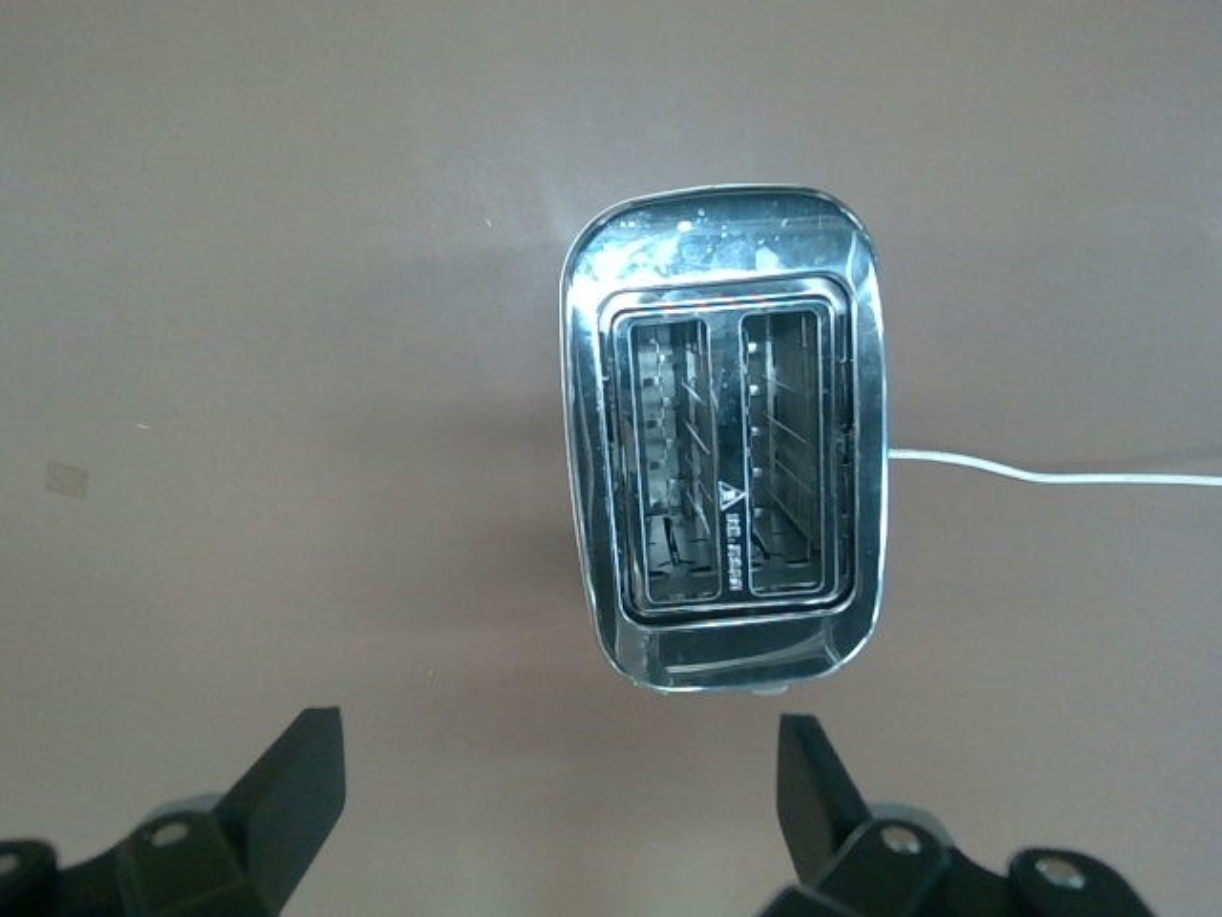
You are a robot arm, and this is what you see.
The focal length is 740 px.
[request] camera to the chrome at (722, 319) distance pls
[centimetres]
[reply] 34.7cm
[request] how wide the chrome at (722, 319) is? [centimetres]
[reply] 15.3cm
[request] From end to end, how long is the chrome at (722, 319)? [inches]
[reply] 9.8in
